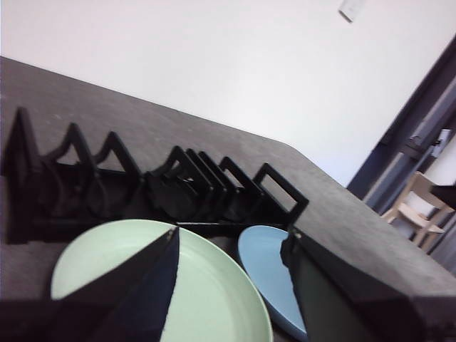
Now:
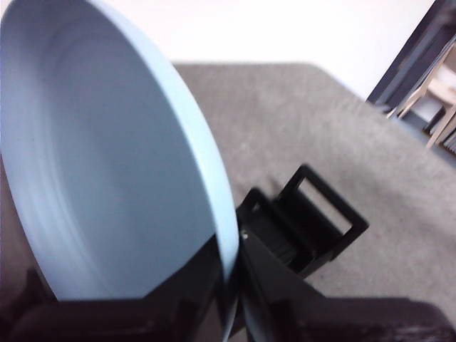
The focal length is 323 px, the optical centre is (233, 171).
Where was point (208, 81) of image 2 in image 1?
[203, 127]
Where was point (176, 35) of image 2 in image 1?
[184, 90]
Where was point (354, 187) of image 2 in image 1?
[310, 212]
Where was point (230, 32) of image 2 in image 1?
[225, 100]
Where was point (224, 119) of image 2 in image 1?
[211, 146]
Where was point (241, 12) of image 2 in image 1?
[236, 88]
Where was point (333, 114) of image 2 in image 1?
[301, 173]
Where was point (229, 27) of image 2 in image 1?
[225, 96]
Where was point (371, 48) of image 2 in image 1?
[340, 148]
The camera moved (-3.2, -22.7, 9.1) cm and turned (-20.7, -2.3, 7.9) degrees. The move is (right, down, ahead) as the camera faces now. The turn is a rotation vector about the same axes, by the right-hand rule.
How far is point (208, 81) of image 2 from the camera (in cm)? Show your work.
Same point in image 1: (203, 127)
Lens distortion: small
Without the rotation = (203, 127) rotated by (20.7, 2.3, -7.9) degrees = (198, 1)
Disparity in y = 1 - 81 = -80 px
Pixels from centre = 1 - 171 = -170 px
Depth = (focal length × move down - pixels from centre × move ahead) / disparity = (323 × (-22.7) - (-170) × 9.1) / (-80) = (-7332.1 - (-1547)) / (-80) = -5785.1 / (-80) = 72.3 cm
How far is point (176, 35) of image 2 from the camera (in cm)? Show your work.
Same point in image 1: (184, 90)
Lens distortion: small
Without the rotation = (184, 90) rotated by (20.7, 2.3, -7.9) degrees = (168, -43)
Disparity in y = -43 - 35 = -78 px
Pixels from centre = -43 - 171 = -214 px
Depth = (focal length × move down - pixels from centre × move ahead) / disparity = (323 × (-22.7) - (-214) × 9.1) / (-78) = (-7332.1 - (-1947.4)) / (-78) = -5384.7 / (-78) = 69.0 cm
